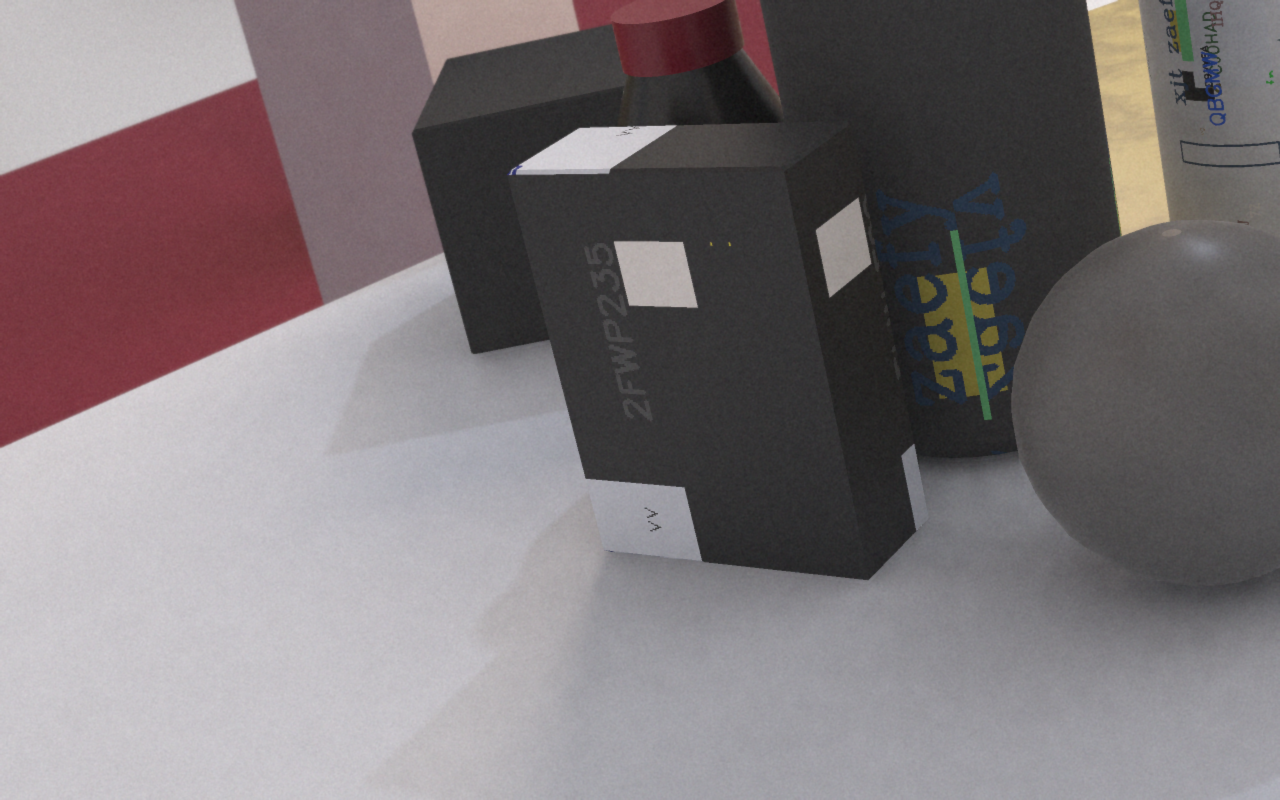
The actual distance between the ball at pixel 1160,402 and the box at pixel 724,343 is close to 10.1 cm.
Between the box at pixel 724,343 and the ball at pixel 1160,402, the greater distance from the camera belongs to the box.
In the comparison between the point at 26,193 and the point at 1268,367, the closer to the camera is the point at 1268,367.
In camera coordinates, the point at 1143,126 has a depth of 72.0 cm.
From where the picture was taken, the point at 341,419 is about 64.5 cm away.
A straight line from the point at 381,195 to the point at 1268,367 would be 156.3 cm long.
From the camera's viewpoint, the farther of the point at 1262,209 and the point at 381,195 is the point at 381,195.
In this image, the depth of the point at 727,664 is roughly 46.8 cm.
